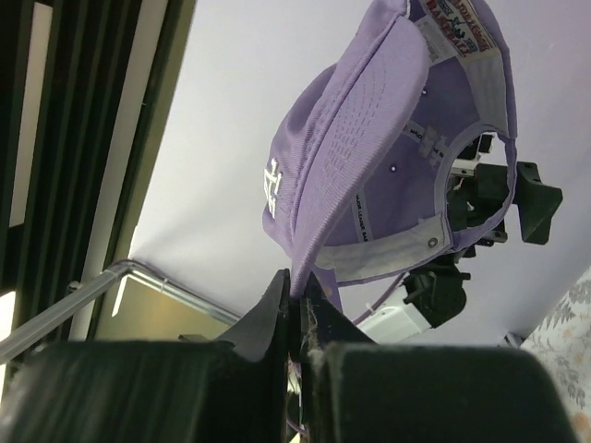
What is the depth separation between the spot at pixel column 503, row 344 and the spot at pixel column 128, row 224, the farther of the two? Tell me briefly.
=> About 273.7 cm further away.
How much distance separates the camera from the spot at pixel column 169, row 29? Tell me briefly.
=> 223.4 cm or so.
Estimate depth: the spot at pixel column 122, row 171. Tell me briefly.
=> Maybe 246.6 cm.
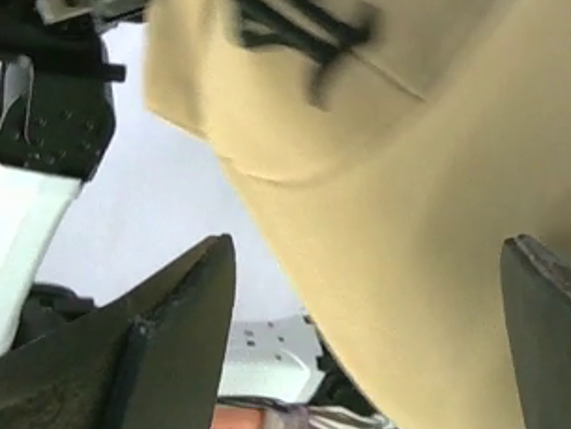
How much distance separates the camera from the spot at pixel column 435, row 49? Tell me briefly.
=> 16.4 cm or so.
Estimate depth: the spot at pixel column 397, row 266. Tell me briefly.
=> Maybe 18.2 cm.
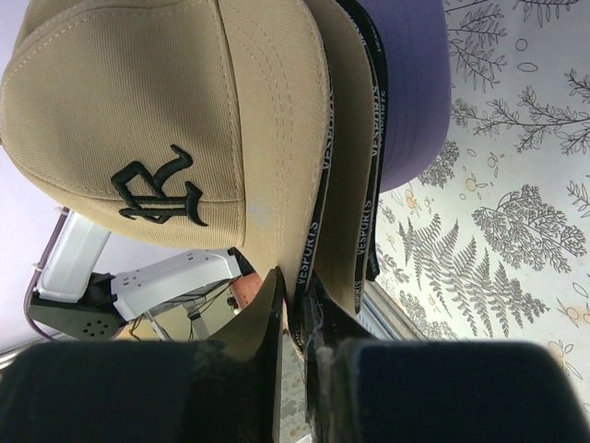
How much distance separates the camera from the spot at pixel column 442, row 272? Tell me briefly.
=> 31.2 cm or so.
Estimate depth: the spot at pixel column 218, row 315. Tell me briefly.
=> Maybe 104.7 cm.
